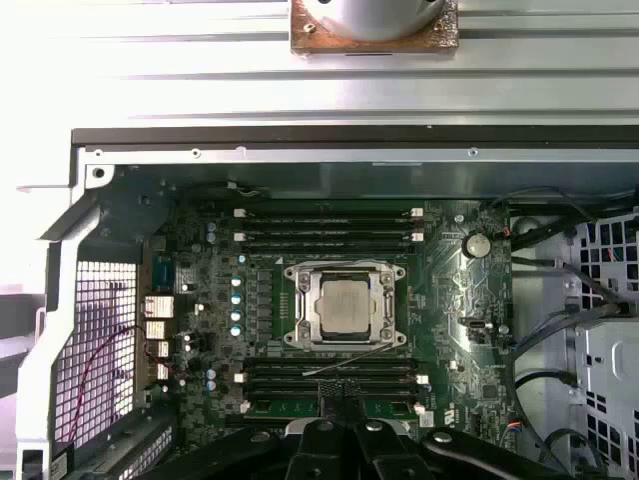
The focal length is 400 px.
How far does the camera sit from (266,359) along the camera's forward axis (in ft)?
0.93

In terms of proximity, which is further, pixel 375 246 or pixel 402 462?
pixel 375 246

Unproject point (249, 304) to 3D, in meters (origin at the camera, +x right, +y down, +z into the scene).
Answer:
(-0.050, 0.044, 0.290)

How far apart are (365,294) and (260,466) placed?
0.640ft

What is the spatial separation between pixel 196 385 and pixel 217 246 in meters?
0.12

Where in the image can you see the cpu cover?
(322, 322)

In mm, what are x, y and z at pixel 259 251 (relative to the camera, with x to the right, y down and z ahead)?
(-43, 5, 290)

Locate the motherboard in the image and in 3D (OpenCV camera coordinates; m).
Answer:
(459, 331), at (0.103, 0.063, 0.286)

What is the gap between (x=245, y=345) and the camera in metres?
0.29

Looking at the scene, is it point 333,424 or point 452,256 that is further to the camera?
point 452,256

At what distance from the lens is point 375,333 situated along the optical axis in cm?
27.4

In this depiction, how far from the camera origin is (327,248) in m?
0.28

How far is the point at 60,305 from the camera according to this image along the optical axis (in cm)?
20.8

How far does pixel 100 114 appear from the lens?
23.0 centimetres

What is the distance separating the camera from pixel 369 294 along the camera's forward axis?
0.903 feet

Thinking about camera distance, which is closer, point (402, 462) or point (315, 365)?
point (402, 462)

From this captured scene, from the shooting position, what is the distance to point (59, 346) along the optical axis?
0.20 m

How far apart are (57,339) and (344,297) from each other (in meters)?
0.17

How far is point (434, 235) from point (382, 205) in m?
0.04
